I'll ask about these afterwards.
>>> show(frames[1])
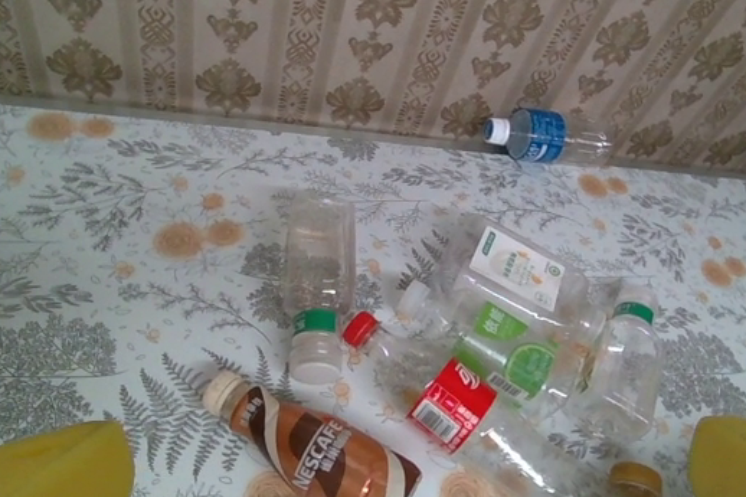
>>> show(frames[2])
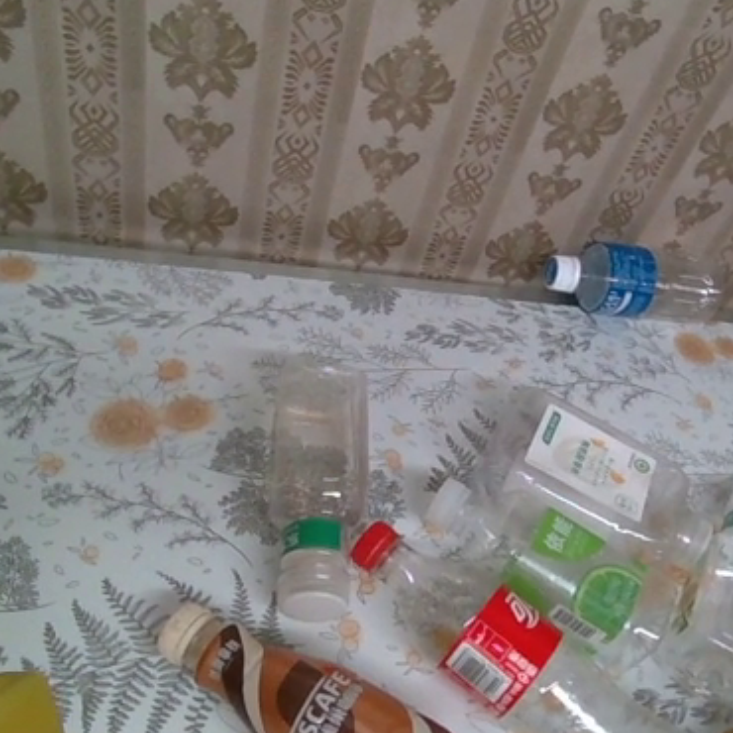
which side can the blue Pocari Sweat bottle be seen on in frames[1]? Right
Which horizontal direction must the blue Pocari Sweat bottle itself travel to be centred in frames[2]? Left
